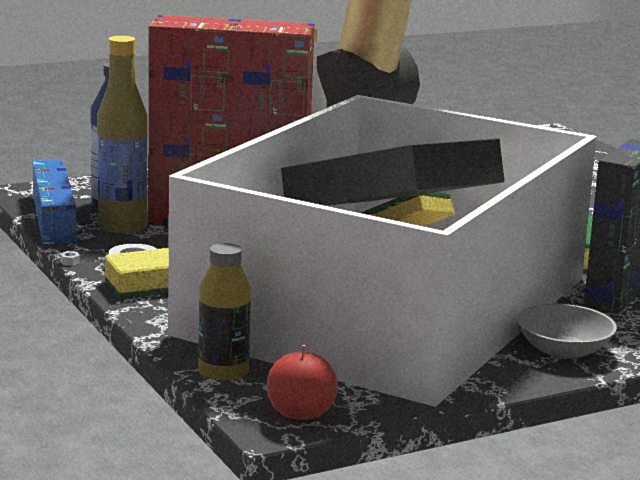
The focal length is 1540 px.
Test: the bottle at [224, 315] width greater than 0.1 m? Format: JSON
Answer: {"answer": false}
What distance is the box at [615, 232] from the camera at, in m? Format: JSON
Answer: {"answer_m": 1.6}
